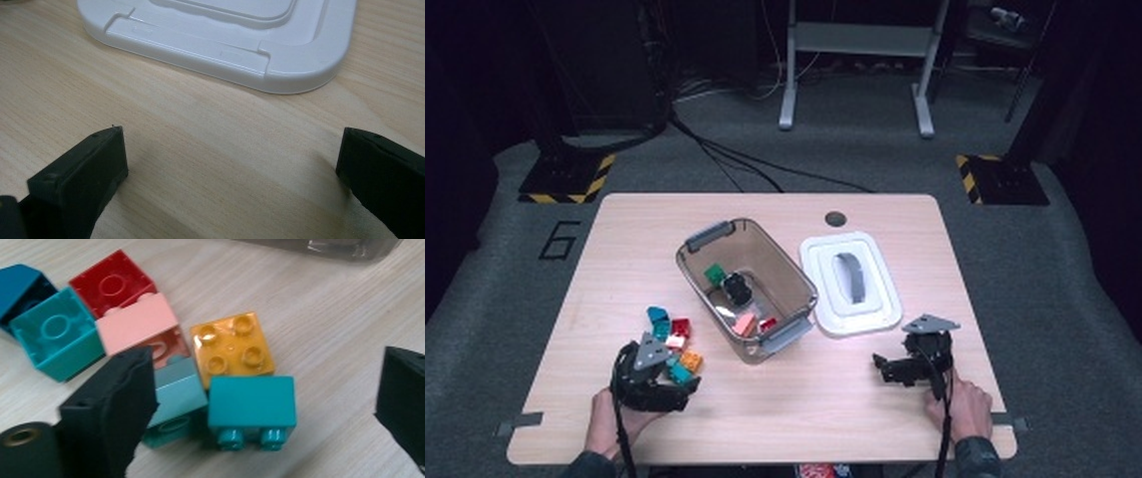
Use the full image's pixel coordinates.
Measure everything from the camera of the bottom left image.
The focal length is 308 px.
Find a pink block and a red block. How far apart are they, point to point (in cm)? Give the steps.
Pink block: at (138, 327), depth ≈ 12.9 cm
Red block: at (112, 283), depth ≈ 15.6 cm
Offset in the image plane ≈ 3.3 cm
Depth offset = 15.6 - 12.9 = 2.7 cm
Total distance = √(offset in the image plane² + depth offset²) = √(3.3² + 2.7²) = 4.3 cm
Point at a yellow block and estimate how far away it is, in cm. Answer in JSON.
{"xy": [233, 348], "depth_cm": 13.7}
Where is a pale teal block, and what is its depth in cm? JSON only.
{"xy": [178, 396], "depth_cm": 11.6}
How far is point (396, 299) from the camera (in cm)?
16.7
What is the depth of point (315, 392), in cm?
14.6
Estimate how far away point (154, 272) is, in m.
0.182
